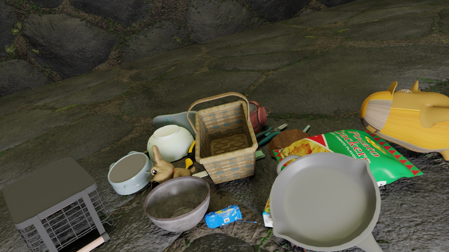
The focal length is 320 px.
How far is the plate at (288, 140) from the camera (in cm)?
86.4
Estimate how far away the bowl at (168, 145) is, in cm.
100.3
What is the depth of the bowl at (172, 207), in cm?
69.4
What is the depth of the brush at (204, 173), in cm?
86.2
